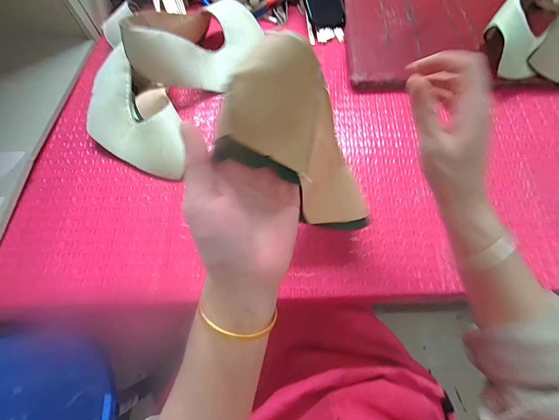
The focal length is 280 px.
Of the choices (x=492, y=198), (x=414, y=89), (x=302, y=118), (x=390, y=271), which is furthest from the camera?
(x=492, y=198)

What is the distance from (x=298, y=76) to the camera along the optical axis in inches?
6.39

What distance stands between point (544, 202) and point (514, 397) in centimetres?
27.8

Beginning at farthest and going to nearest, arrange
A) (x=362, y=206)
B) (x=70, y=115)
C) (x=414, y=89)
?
(x=70, y=115), (x=362, y=206), (x=414, y=89)

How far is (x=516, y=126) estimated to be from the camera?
44.9 cm

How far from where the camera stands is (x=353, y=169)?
418 millimetres

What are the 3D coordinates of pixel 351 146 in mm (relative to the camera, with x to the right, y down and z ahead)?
(113, -99, 435)

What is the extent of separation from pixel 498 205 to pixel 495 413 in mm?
260

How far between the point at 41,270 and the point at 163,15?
415 mm

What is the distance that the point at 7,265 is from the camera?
0.365 m

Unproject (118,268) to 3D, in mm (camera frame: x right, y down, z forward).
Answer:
(-211, 77, 364)

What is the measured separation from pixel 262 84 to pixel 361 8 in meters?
0.526

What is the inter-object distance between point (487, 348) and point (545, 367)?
0.137 ft

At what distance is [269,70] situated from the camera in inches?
6.10

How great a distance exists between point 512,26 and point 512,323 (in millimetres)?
436

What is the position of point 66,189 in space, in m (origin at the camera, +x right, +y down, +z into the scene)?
(-0.313, -0.030, 0.410)

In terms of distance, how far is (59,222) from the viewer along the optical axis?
0.388 meters

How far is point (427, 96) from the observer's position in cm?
20.6

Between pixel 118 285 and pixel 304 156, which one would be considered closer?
pixel 304 156

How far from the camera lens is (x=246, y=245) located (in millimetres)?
167

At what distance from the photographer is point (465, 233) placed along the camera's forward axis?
237mm

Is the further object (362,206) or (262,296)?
(362,206)

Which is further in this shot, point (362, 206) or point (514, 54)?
point (514, 54)
